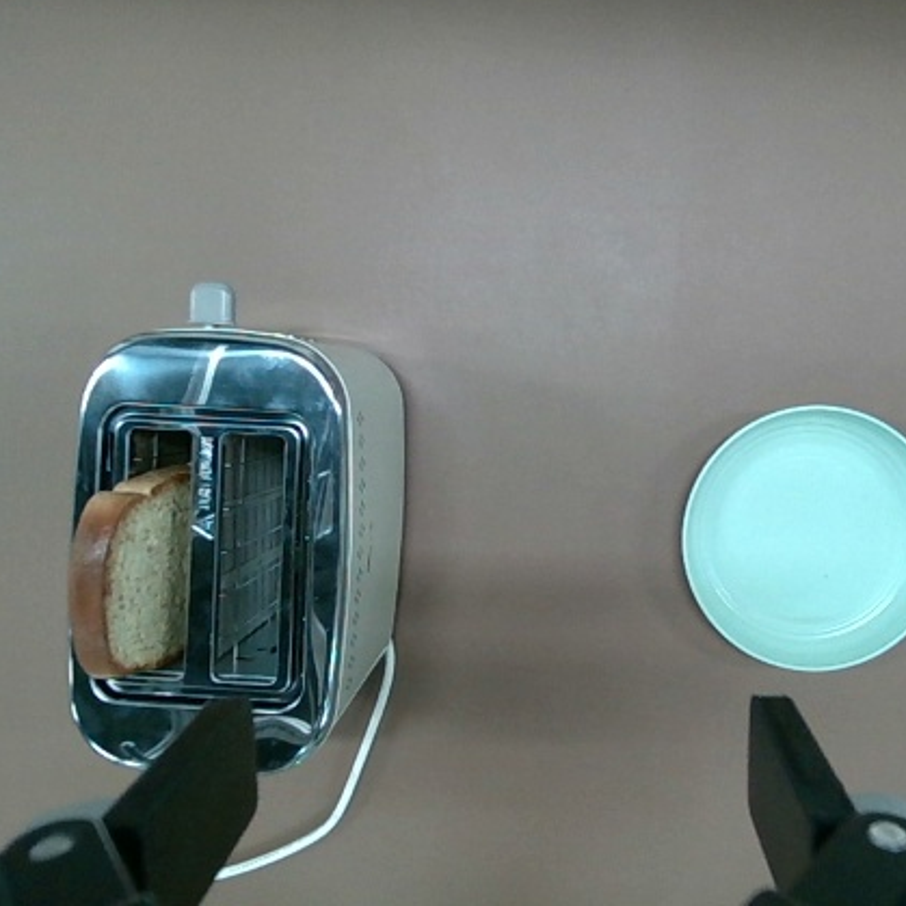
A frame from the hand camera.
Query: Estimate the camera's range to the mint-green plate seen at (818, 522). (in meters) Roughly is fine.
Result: Its depth is about 0.64 meters.
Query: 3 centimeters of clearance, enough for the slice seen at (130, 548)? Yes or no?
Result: No
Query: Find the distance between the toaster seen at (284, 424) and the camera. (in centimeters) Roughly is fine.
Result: The depth is 46 centimeters.
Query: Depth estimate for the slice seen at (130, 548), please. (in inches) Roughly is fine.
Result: It's about 17 inches away.
